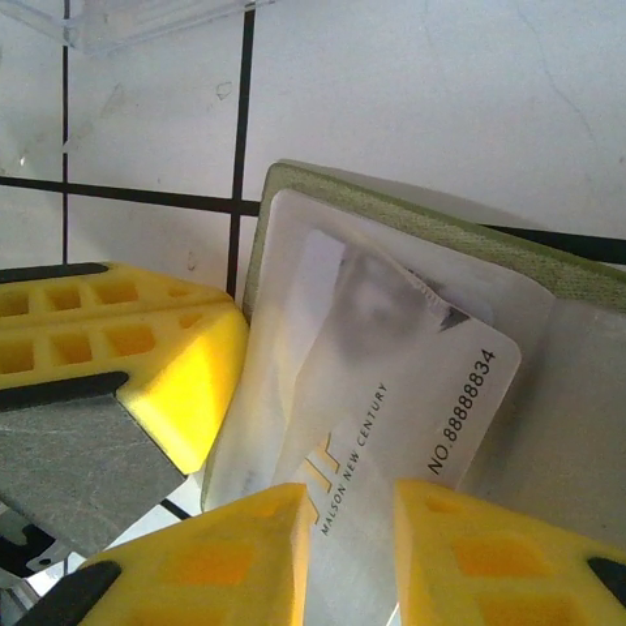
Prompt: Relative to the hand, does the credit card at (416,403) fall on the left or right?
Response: Right

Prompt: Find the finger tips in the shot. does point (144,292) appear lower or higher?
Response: Higher

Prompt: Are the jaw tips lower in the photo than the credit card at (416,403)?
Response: Yes

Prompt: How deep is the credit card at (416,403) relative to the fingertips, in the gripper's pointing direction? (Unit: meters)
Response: 0.010 meters

